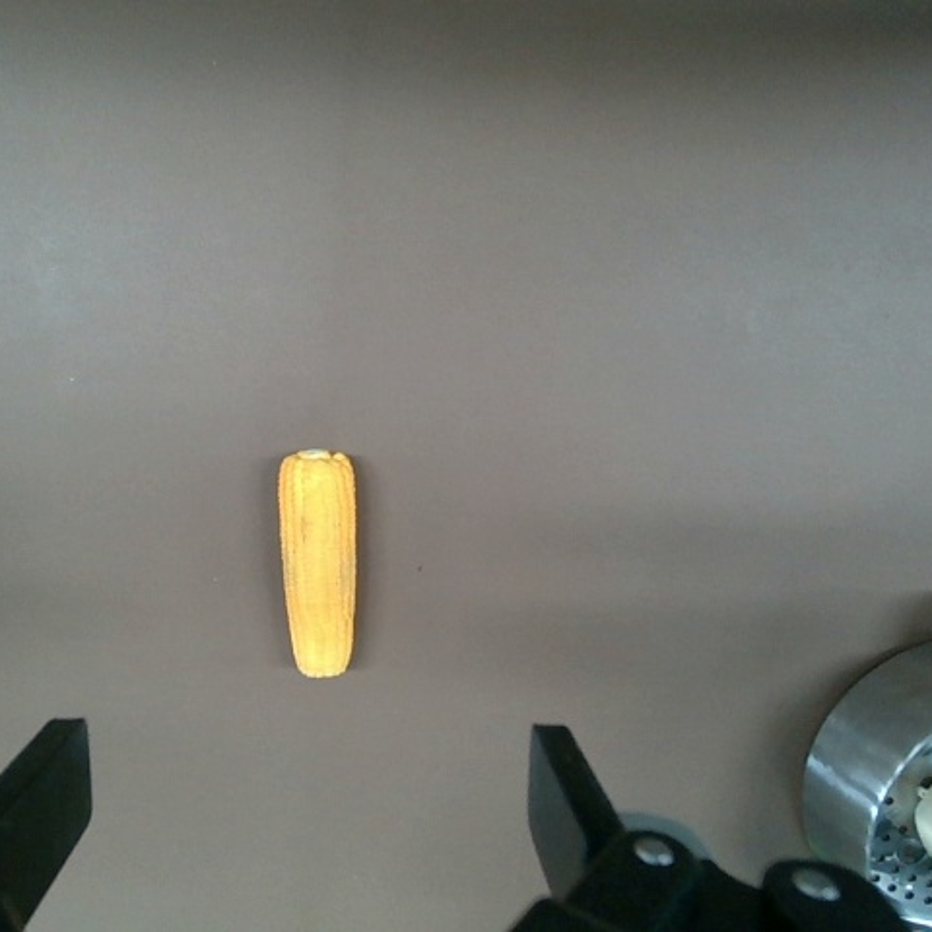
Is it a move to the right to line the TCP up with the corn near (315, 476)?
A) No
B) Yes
A
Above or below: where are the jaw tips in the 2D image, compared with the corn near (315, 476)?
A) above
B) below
B
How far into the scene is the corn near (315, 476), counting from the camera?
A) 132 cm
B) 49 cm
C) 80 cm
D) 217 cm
B
